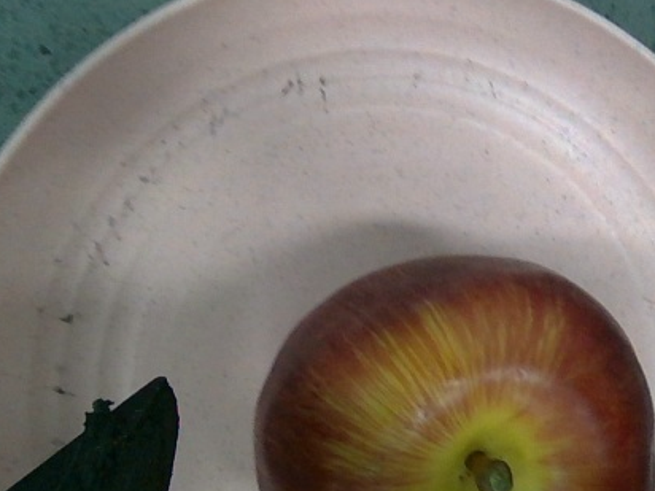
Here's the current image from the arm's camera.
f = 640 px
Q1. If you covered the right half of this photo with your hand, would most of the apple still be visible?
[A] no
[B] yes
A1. A

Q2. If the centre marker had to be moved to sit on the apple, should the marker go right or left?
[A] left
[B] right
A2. B

